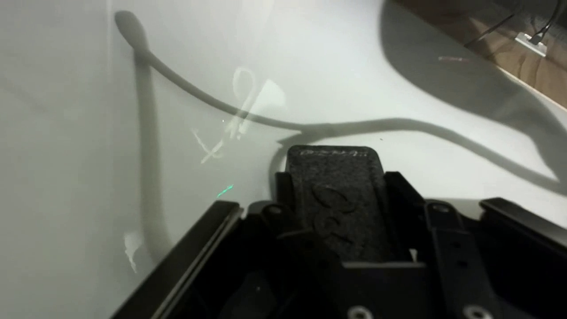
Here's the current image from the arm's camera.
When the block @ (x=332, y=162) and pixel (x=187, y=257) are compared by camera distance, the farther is the block @ (x=332, y=162).
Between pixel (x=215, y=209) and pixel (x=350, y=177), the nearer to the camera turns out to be pixel (x=215, y=209).
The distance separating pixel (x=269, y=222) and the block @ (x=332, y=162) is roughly 0.06 m.
